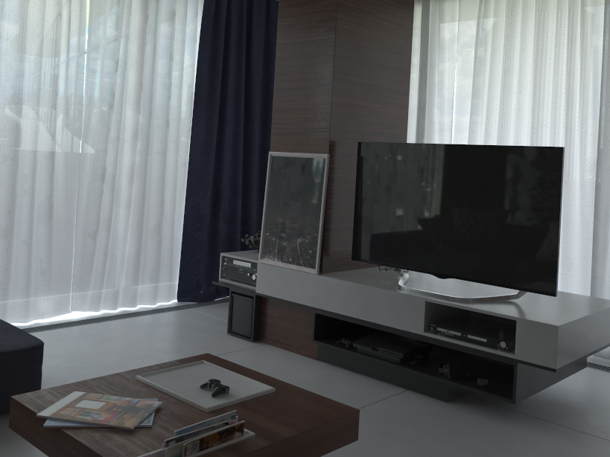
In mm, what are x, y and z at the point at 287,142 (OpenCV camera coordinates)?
(-112, -535, 4065)

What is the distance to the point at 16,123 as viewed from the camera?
413cm

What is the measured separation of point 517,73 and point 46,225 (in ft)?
11.2

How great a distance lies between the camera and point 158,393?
7.59 feet

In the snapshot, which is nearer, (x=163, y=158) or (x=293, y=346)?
(x=293, y=346)

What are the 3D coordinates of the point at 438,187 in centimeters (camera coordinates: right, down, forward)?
(71, -22, 351)

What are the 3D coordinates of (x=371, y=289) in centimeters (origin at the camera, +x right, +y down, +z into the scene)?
(36, 32, 359)

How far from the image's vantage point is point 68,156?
4444mm

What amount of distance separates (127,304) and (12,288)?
862mm

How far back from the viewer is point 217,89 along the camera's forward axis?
17.1 feet

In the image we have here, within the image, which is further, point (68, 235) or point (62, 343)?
point (68, 235)

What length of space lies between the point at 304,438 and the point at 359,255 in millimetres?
1918

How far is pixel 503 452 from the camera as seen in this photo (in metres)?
2.82

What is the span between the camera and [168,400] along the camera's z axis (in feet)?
7.38

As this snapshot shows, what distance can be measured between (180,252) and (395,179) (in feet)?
7.23

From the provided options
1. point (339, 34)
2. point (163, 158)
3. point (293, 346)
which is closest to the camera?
point (339, 34)

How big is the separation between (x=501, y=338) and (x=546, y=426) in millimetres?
442

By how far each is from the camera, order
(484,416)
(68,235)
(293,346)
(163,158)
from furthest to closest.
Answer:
(163,158), (68,235), (293,346), (484,416)

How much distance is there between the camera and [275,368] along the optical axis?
3.77m

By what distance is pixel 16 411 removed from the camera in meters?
2.19

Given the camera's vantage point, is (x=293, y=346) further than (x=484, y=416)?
Yes

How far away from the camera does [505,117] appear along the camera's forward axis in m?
4.64

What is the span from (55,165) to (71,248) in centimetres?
57
